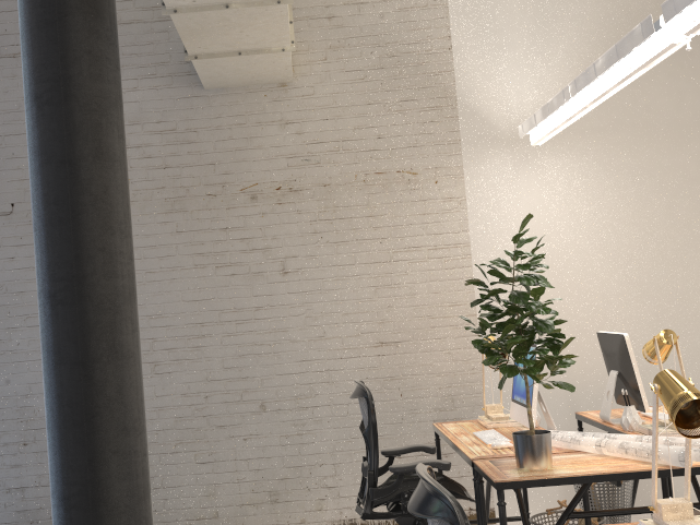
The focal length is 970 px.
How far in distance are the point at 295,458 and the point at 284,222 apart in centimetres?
156

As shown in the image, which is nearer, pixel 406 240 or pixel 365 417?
pixel 365 417

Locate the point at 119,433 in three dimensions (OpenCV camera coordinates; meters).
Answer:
(-1.19, 0.89, 4.94)

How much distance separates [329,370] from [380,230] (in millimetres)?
981

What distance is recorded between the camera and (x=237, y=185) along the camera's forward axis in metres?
6.40

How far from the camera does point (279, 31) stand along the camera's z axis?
5.23 metres

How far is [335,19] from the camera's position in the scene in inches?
255

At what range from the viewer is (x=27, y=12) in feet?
16.5

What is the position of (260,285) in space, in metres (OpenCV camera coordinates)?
(-0.59, 0.15, 6.37)

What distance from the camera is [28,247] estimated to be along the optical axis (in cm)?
632

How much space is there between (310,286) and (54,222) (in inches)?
77.4

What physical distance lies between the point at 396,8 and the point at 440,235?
155 cm

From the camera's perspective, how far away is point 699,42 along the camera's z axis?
6.58 meters

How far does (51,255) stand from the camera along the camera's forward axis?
16.2 feet

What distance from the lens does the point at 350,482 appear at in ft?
20.8

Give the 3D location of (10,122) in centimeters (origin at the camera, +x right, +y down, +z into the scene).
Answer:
(-228, -94, 635)

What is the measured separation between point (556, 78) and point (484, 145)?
2.16 ft

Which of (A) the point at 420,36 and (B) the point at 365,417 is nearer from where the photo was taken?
(B) the point at 365,417

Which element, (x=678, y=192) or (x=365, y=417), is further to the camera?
(x=678, y=192)

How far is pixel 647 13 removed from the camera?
657 centimetres

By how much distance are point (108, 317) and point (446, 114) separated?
2.74 meters
